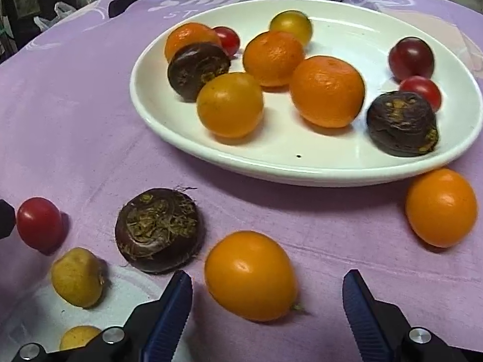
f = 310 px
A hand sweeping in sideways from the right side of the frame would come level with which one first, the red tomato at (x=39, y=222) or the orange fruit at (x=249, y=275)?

The orange fruit

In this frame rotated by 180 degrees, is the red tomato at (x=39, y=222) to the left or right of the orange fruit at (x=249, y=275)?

Right

